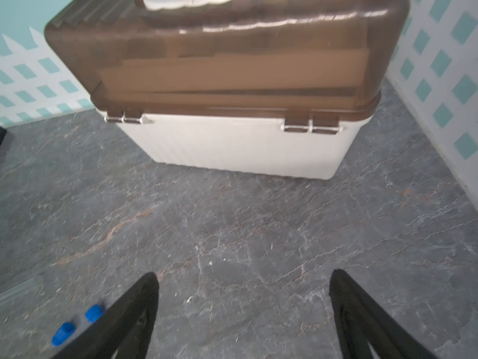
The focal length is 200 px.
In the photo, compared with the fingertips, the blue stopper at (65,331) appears lower.
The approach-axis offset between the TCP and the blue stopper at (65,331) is 0.081 m.
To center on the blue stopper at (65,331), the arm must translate left.
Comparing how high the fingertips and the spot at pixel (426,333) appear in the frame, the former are higher.
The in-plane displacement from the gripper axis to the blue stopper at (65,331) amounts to 0.226 m to the left and 0.194 m down.
